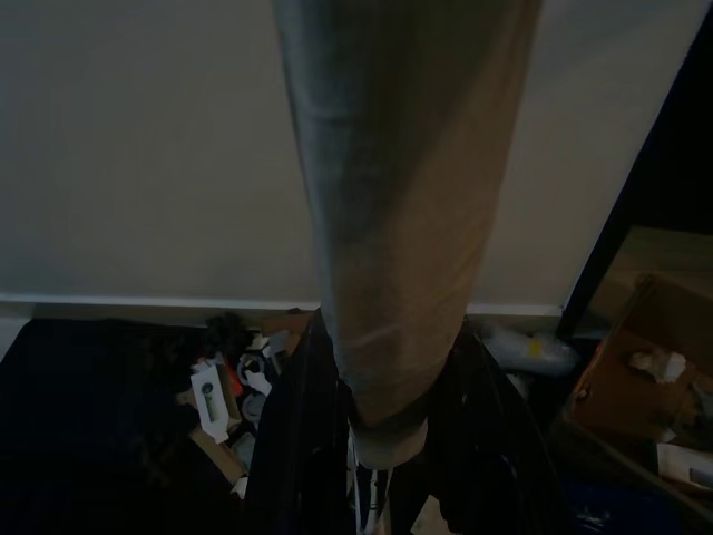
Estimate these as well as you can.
pixel 157,361 or pixel 419,39 in front: pixel 419,39
pixel 206,459 depth estimate: 91.9 centimeters
distance pixel 206,459 to pixel 648,88: 98.5 centimeters
3D dist pixel 456,406 to pixel 157,361: 110.2 centimeters
